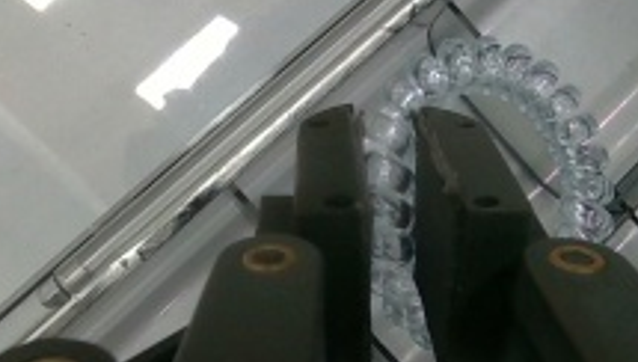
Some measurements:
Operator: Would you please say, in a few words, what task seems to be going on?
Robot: Gripping or releasing a ring-shaped object
Operator: Does pixel [188, 34] or pixel [170, 203] sit farther from the camera?
Robot: Pixel [188, 34].
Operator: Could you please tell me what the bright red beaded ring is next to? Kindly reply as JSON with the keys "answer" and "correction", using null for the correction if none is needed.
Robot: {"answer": "It is between the dark gripper fingers.", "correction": "The beaded-looking ring is clear and colourless, not bright red."}
Operator: How much more distant from the viewpoint is the spot seen at [13, 87] than pixel [351, 241]? No need to be exact. Don't use digits.
Robot: Six centimetres.
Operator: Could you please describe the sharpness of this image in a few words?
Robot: Rather soft and low-resolution
Operator: Length of the straight line joining pixel [170, 203] and the spot seen at [13, 87]? No need to be exact. Don't use digits.
Robot: Six centimetres.
Operator: Could you check if pixel [594, 1] is closer to the camera than 10 centimetres?
Robot: No.
